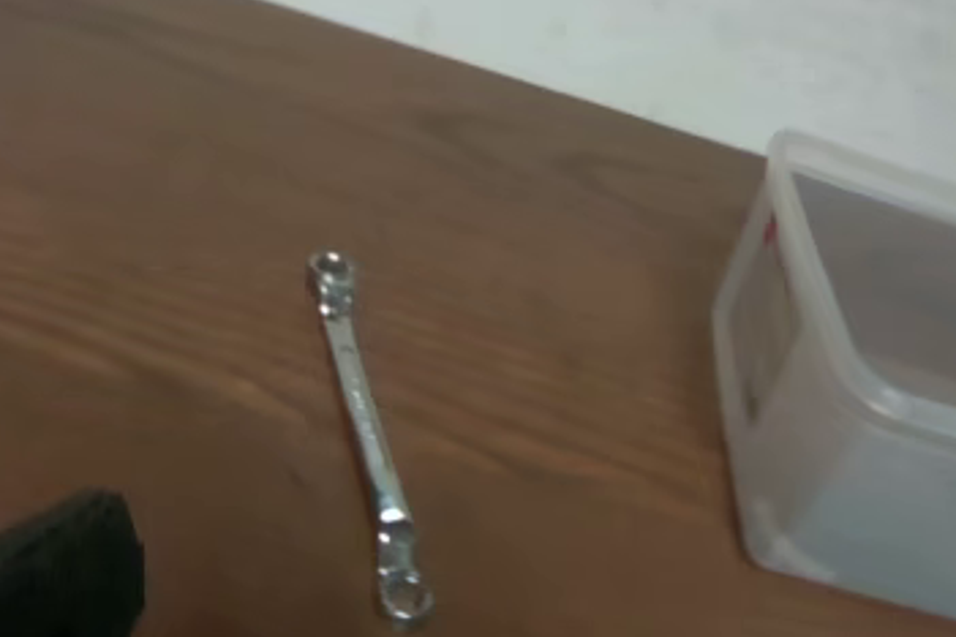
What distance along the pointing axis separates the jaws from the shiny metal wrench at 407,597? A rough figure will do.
12 centimeters.

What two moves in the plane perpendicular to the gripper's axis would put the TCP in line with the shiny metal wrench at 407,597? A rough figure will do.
It's 5 centimeters left and 14 centimeters down in the gripper's frame.

